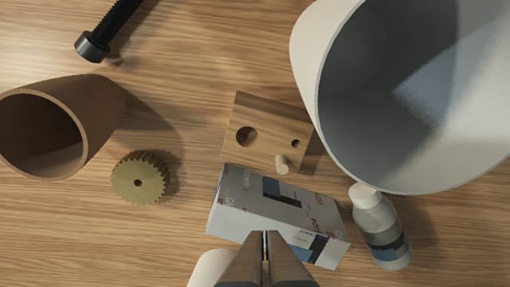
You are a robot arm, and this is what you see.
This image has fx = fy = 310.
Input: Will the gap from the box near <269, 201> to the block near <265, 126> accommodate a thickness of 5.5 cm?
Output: No
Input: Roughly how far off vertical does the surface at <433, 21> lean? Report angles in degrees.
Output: 2 degrees
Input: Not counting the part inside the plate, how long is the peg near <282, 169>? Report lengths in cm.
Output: 1.9 cm
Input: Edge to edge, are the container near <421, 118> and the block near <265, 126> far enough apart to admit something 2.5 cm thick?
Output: No
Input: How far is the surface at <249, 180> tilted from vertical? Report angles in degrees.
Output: 0 degrees
